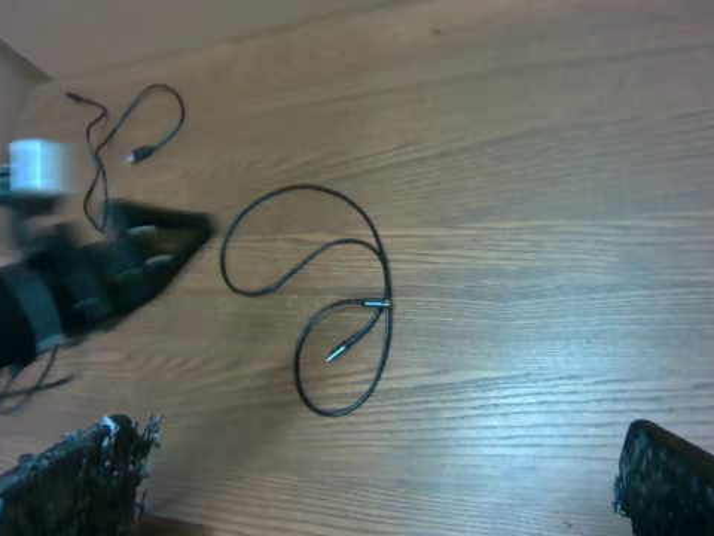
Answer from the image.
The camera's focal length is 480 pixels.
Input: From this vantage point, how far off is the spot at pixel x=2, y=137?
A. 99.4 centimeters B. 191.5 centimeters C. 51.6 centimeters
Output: A
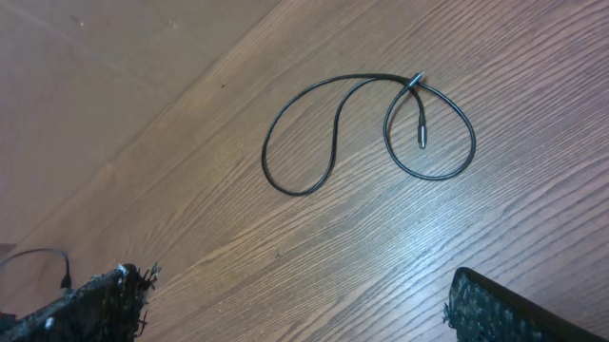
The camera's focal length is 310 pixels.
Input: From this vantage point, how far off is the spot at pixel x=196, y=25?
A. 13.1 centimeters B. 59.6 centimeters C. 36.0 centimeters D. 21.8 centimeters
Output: B
